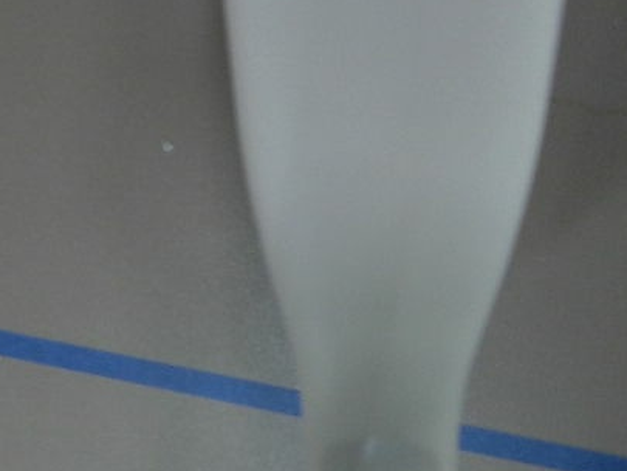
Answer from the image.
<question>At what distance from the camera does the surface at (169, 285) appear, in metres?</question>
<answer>The camera is 0.220 m from the surface at (169, 285).</answer>
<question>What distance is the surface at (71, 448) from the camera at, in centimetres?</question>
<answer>Approximately 25.2 cm.</answer>
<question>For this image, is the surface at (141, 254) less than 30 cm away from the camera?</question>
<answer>Yes.</answer>
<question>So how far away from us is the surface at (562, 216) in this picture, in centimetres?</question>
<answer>19.8 cm.</answer>
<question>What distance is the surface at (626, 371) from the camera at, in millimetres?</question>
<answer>Around 218 mm.</answer>
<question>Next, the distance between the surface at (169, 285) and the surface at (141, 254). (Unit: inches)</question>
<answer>roughly 0.5 in</answer>
